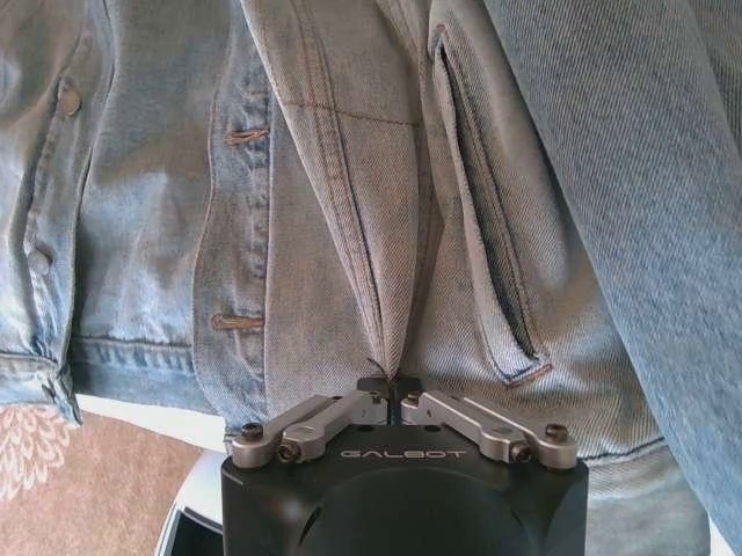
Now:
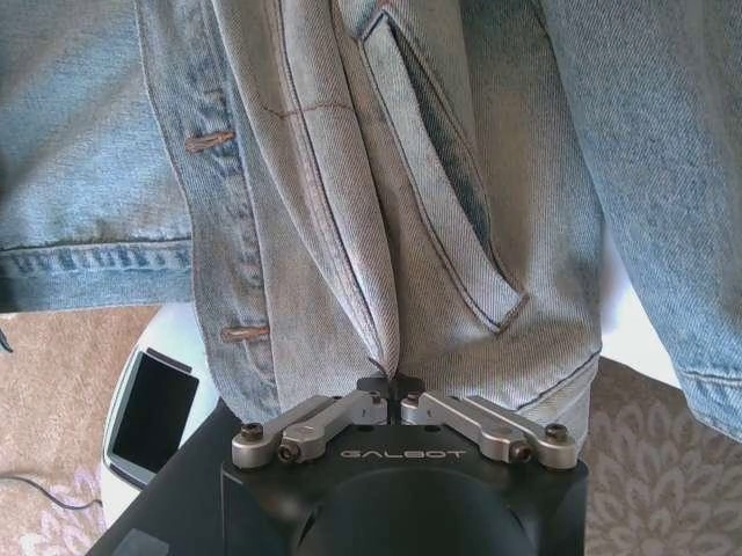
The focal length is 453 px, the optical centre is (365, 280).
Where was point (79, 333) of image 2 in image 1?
[122, 477]
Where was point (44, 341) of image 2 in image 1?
[90, 487]
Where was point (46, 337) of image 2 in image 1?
[92, 483]
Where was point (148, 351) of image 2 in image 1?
[186, 510]
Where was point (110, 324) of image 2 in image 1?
[152, 466]
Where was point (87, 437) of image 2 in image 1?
out of view
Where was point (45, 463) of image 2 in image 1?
out of view
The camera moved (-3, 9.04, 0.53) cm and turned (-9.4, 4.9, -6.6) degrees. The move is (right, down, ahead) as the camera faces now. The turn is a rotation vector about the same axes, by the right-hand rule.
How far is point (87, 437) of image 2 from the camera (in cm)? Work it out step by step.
In image 1: out of view, so can't triangulate
Estimated depth ≈ 99.6 cm
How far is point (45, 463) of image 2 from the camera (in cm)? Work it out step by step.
In image 1: out of view, so can't triangulate
Estimated depth ≈ 101.9 cm
